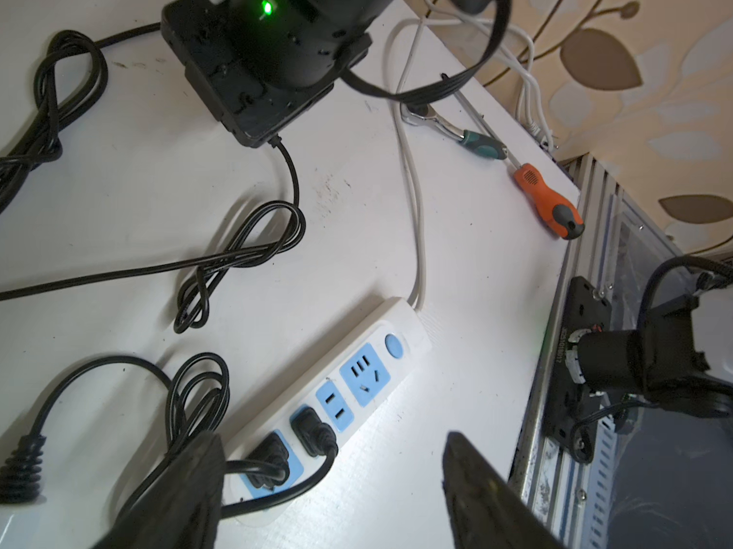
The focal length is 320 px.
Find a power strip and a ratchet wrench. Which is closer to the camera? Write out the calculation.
Power strip: pixel (372, 347), depth ≈ 25.8 cm
Ratchet wrench: pixel (463, 137), depth ≈ 38.5 cm
Comparison: 25.8 < 38.5
Closer: power strip
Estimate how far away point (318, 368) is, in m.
0.246
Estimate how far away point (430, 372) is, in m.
0.308
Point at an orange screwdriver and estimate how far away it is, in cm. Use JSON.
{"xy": [548, 202], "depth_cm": 40.2}
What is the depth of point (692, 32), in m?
0.365
